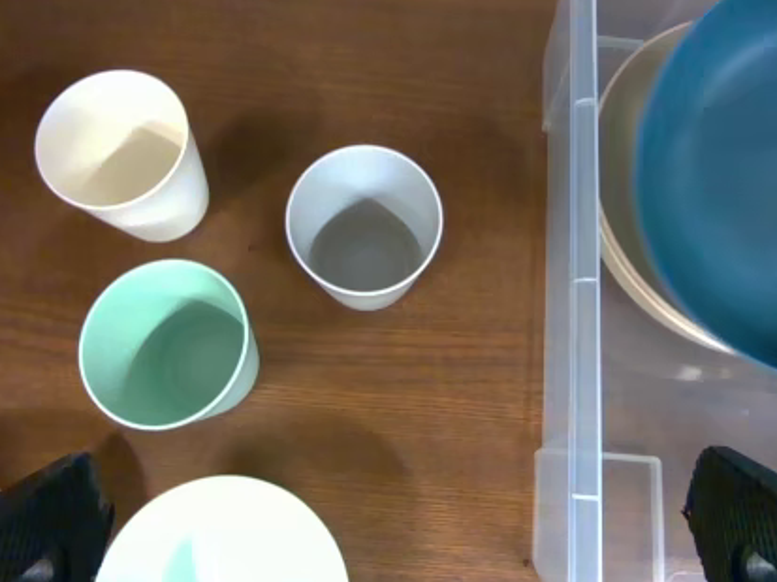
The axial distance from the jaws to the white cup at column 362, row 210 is 272 millimetres.
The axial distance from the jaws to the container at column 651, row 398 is 219 millimetres.
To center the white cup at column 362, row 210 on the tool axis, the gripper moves 26 millimetres to the left and 58 millimetres down.
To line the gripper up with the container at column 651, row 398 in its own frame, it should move 146 millimetres to the right and 156 millimetres down.
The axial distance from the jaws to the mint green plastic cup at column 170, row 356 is 222 millimetres.
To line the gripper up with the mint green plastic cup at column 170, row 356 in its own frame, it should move 135 millimetres to the left and 129 millimetres down.
